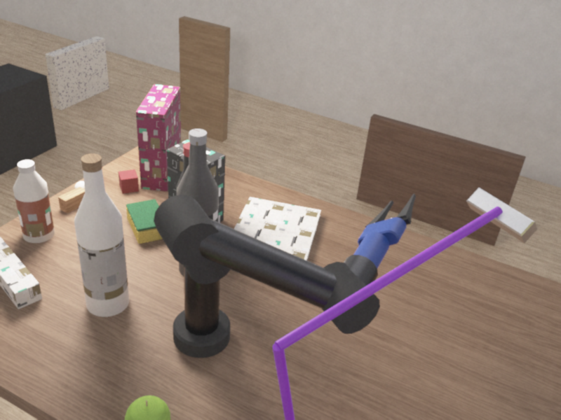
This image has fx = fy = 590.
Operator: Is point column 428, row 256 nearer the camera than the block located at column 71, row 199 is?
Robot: yes
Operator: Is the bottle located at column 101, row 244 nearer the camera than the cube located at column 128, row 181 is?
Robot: yes
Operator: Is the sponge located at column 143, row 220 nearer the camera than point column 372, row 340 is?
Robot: no
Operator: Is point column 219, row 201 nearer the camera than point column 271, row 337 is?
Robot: no
